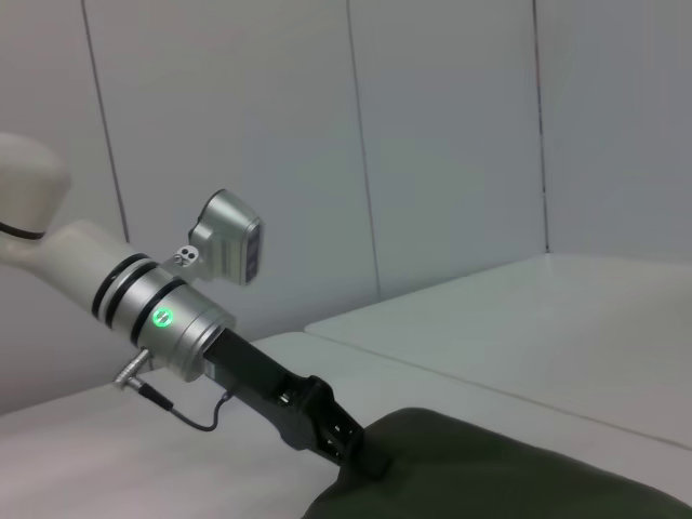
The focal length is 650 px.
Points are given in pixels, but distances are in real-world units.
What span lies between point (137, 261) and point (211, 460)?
205mm

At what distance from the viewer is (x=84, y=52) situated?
0.818 metres

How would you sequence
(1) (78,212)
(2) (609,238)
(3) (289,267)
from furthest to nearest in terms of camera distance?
(2) (609,238)
(3) (289,267)
(1) (78,212)

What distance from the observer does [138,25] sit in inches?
33.48

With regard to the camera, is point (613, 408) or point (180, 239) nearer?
point (613, 408)

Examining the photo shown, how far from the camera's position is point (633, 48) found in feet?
3.506

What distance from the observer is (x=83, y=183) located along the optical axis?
2.748ft

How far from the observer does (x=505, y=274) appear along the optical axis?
3.917 ft

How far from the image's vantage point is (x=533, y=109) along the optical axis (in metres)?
1.247

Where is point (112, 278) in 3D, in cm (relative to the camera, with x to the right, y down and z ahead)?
(-16.8, 1.2, 46.3)

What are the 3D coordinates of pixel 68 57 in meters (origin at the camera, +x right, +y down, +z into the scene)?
(-0.347, -0.248, 0.808)

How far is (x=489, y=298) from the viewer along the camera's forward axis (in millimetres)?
1029

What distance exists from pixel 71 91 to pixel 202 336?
20.07 inches

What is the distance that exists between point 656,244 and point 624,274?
3.86 inches

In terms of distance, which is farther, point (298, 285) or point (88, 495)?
point (298, 285)

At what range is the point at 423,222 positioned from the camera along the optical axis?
1149 mm

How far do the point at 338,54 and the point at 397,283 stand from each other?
0.391m

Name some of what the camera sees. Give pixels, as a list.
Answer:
- cloth (486,476)
